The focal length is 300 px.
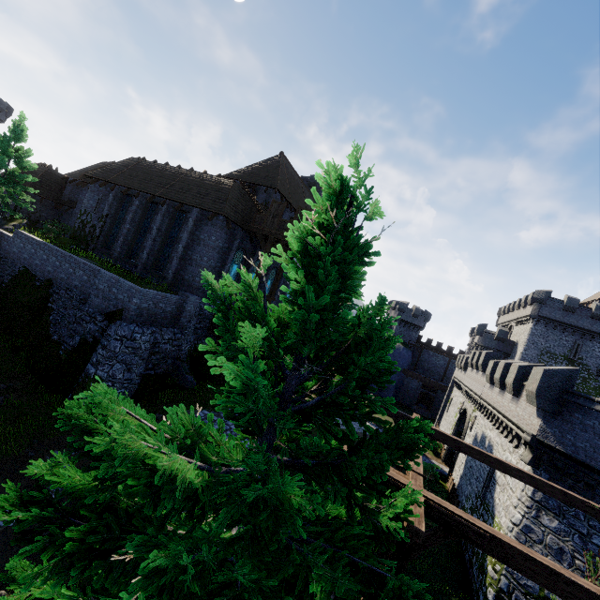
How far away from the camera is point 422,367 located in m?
58.7

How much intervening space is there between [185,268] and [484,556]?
77.9 feet

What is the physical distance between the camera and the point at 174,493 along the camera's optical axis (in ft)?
6.89

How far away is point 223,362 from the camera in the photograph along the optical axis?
2158 mm

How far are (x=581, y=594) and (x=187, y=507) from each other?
592 cm

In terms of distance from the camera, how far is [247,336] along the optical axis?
226 cm

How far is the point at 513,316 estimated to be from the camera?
50125 millimetres

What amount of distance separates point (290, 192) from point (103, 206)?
17.9 meters

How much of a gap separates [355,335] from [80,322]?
1859 cm

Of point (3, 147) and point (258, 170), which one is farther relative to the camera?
point (258, 170)

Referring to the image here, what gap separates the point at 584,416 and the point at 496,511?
23.5ft

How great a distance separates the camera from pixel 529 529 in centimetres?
1313

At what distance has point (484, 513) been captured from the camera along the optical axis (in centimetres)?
1705

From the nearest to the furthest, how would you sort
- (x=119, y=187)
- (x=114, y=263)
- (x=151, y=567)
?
(x=151, y=567)
(x=114, y=263)
(x=119, y=187)

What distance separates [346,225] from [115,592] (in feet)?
18.5

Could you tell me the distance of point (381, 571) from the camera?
7.02 feet

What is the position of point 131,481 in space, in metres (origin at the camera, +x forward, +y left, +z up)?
(2.44, 1.37, -1.47)

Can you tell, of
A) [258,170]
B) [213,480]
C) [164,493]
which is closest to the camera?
[164,493]

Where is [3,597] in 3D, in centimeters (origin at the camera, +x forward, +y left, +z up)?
(367, 363, -365)

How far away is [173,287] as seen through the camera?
21125 millimetres

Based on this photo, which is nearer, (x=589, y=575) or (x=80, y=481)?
(x=80, y=481)

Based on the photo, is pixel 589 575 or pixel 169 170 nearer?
pixel 589 575

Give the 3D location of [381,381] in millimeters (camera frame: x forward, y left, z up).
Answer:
(3010, -814, -814)
